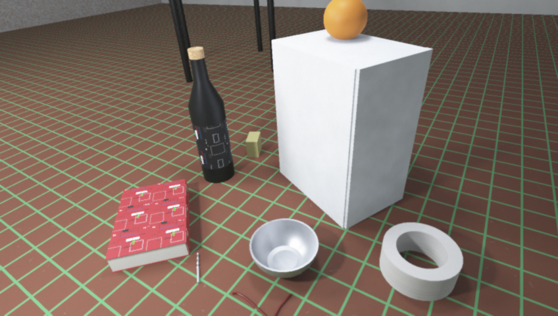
What's the length of the vector from the bowl at pixel column 283, row 247 to the book at pixel column 151, row 226? Tell me briefly.
Answer:
Roughly 25.0 centimetres.
dist the bottle at pixel column 209, row 122 to the spot at pixel column 288, row 273? Tell me briefly.
Answer:
It comes to 34.9 centimetres.
What's the as-the-crow-flies distance from the spot at pixel column 115, row 206 to the spot at pixel column 428, row 285? Tell me briefly.
Answer:
My estimate is 62.9 centimetres.
Along the viewing direction, how far away is the spot at pixel column 520, row 230? Tell me briefly.
Answer:
About 57.9 centimetres from the camera.
Compute the depth of the bottle at pixel column 209, row 122 in camera coordinates. Tell me briefly.
Answer:
Estimated at 66.6 centimetres.
